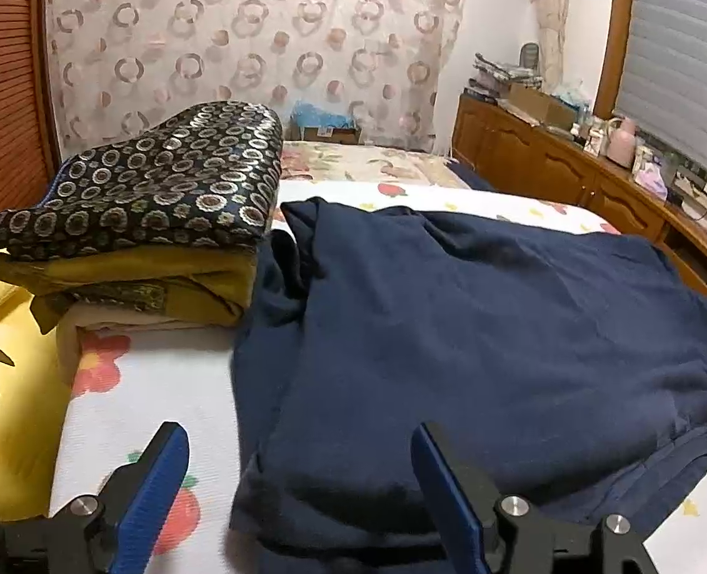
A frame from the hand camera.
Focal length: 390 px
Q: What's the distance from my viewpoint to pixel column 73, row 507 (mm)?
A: 55 mm.
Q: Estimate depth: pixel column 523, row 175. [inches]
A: 67.0 in.
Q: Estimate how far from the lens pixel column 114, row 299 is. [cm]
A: 17.5 cm.
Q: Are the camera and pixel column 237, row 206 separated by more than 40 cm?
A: No.
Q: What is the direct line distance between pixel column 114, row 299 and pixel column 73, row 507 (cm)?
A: 14.3 cm.
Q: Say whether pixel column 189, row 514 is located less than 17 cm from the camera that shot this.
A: Yes.
